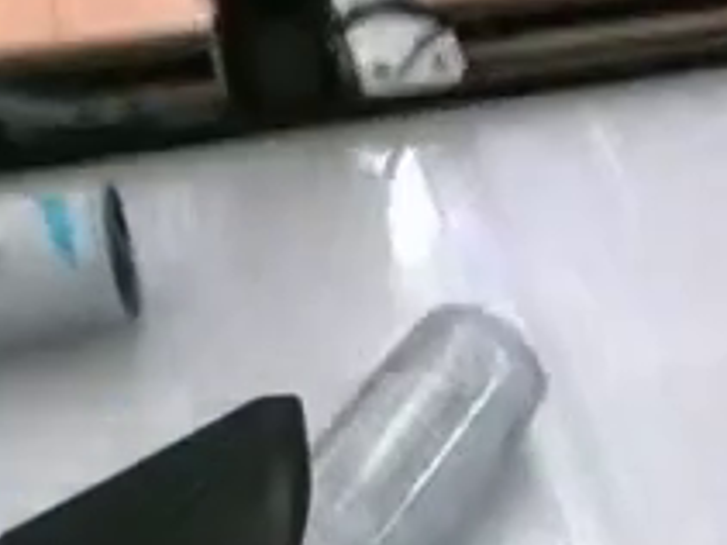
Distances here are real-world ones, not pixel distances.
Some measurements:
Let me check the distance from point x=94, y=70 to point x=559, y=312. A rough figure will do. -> 262 millimeters or so.
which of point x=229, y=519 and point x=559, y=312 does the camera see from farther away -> Looks like point x=559, y=312.
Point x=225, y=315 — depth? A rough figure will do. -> Depth: 489 millimeters.
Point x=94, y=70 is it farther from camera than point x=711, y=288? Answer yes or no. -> Yes.
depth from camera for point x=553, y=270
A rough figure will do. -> Maybe 492 millimeters.
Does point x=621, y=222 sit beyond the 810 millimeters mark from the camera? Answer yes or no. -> No.
